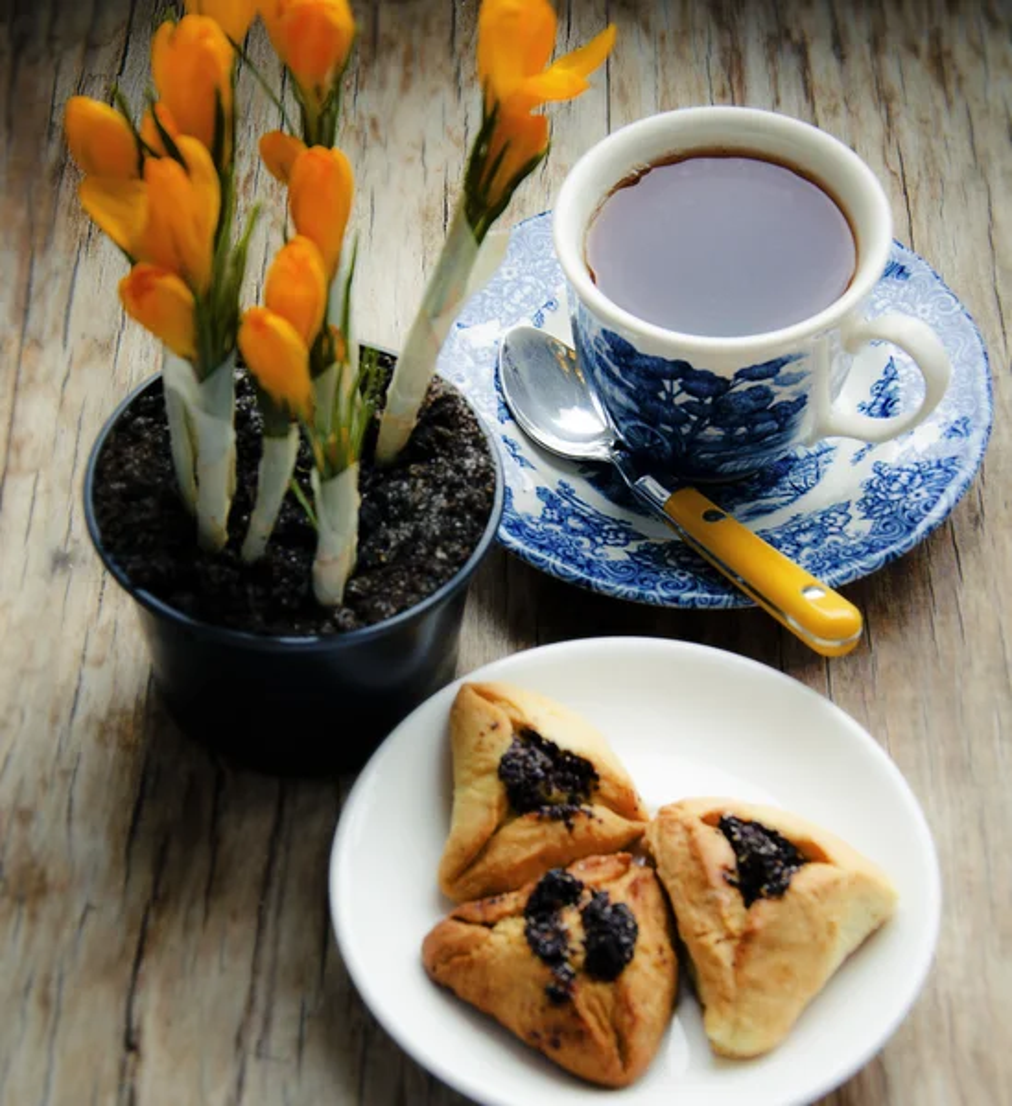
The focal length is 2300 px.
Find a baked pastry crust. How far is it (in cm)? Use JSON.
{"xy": [767, 929], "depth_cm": 52.2}
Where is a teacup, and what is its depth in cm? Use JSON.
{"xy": [754, 369], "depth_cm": 59.2}
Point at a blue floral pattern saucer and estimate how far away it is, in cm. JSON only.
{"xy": [776, 502], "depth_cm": 62.9}
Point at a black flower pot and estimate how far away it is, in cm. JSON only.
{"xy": [299, 673], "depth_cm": 54.2}
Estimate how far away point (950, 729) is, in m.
0.60
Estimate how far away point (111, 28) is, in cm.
75.9
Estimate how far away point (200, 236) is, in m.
0.47
